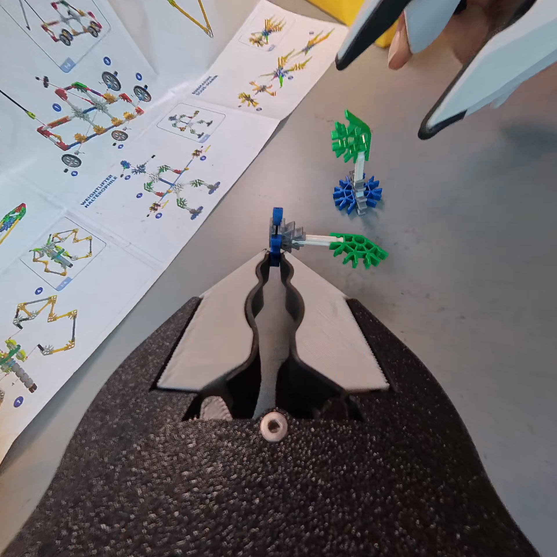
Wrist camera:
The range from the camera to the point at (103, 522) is 3.9 cm.
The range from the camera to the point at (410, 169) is 20.1 cm.
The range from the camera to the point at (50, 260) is 21.4 cm.
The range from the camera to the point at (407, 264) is 17.0 cm.
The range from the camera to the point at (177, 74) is 28.7 cm.
